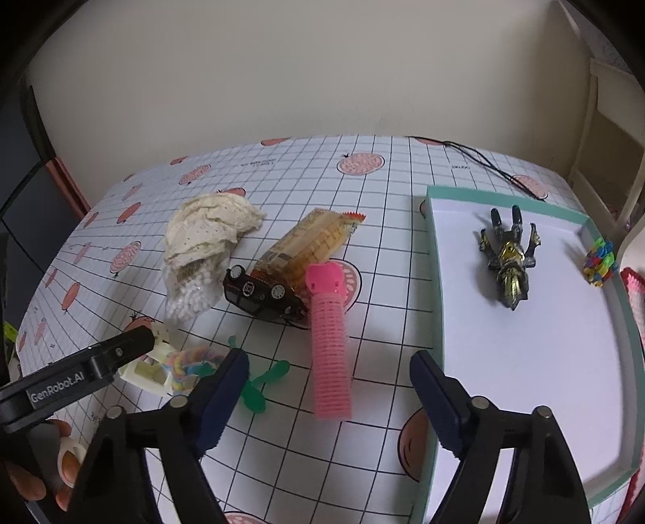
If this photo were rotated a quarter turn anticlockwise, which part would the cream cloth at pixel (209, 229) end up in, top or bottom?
Bottom

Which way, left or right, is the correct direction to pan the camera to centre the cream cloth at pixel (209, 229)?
Left

